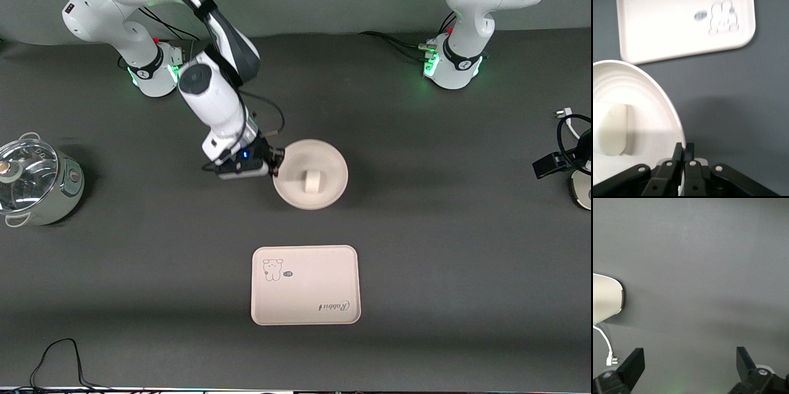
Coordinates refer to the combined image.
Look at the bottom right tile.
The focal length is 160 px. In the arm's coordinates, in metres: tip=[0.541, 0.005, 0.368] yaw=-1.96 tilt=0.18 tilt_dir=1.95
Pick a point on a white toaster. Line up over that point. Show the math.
White toaster: at (593, 300)
Going straight down, the gripper lands at: (712, 292)
Error right in the picture ≈ -0.314 m
Error up in the picture ≈ 0.006 m, ignoring height (the point only appears below the landing spot because of the viewpoint)
Picture right, in the arm's axes = (cos(yaw), sin(yaw)) = (cos(-1.96), sin(-1.96)) = (-0.379, -0.925)
Picture up, in the arm's axes = (-sin(yaw), cos(yaw)) = (0.925, -0.379)
Move = error right × picture right + error up × picture up = -0.314 × (-0.379, -0.925) + 0.006 × (0.925, -0.379) = (0.125, 0.288) m
Target = tip + move = (0.541, 0.005) + (0.125, 0.288) = (0.666, 0.293) m
Length of the move = √(0.125² + 0.288²) = 0.314 m
Already lined up (within 0.02 m)? 0.314 ≥ 0.02, so no
